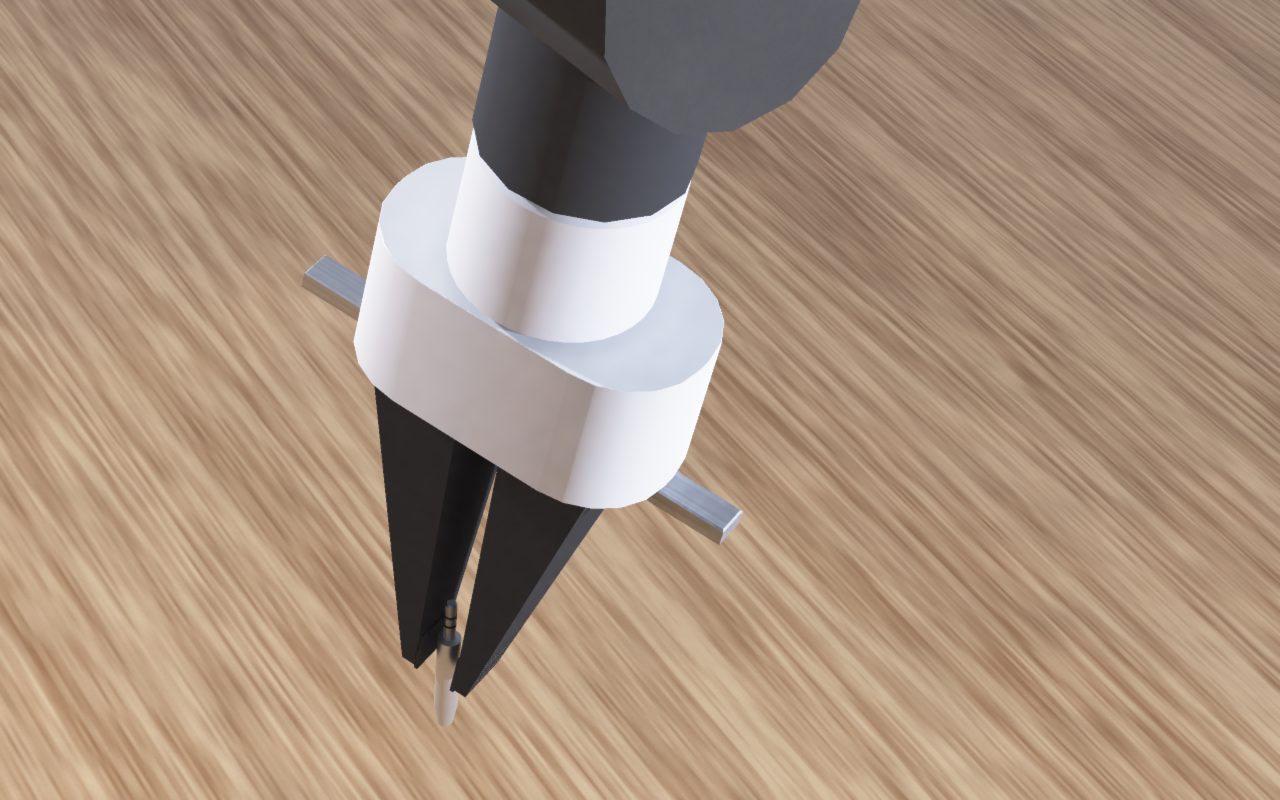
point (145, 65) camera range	1.9 m.
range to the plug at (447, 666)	1.0 m.
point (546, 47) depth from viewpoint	0.8 m.
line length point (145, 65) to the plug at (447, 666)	0.9 m.
